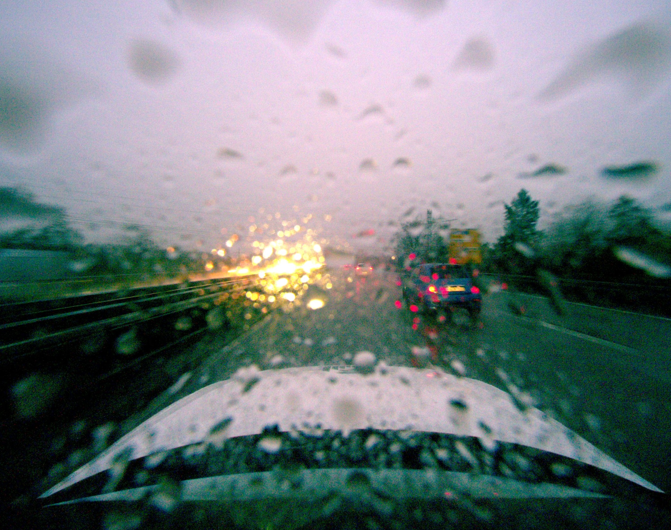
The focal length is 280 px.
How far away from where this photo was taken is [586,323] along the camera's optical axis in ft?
21.4

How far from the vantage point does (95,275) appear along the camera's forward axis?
8330 mm

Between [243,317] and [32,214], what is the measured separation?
1635 inches

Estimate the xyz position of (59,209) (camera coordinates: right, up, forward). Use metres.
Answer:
(-35.47, 7.06, 36.54)

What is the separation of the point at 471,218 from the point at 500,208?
2477 mm

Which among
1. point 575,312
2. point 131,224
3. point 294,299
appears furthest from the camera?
point 131,224

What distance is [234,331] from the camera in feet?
21.6

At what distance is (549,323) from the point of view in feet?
21.5

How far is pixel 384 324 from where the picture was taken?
704 cm

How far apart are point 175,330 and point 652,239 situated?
2801cm

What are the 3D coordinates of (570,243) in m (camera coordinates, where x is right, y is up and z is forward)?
(13.63, 1.25, 15.85)

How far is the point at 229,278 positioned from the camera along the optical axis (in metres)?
10.8

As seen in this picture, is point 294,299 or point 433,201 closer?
point 294,299

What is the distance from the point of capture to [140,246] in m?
30.3

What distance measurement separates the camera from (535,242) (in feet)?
93.3

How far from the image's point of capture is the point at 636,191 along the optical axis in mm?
41599

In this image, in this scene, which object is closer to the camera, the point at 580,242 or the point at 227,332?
the point at 227,332

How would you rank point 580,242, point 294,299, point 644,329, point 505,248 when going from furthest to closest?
point 505,248
point 580,242
point 294,299
point 644,329

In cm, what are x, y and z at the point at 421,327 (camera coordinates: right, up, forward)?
(209, -148, 672)

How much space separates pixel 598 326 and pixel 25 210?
165ft

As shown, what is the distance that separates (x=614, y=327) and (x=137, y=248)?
36604 millimetres

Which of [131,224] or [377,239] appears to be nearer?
[131,224]

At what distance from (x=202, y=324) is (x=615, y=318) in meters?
10.3
